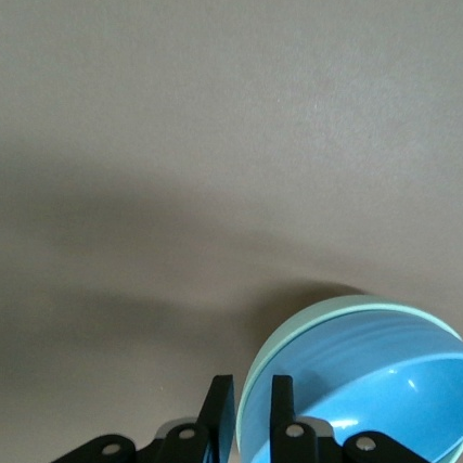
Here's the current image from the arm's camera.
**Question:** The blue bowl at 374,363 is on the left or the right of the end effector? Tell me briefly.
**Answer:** To grasp the blue bowl at 374,363, the jaws have to slide right.

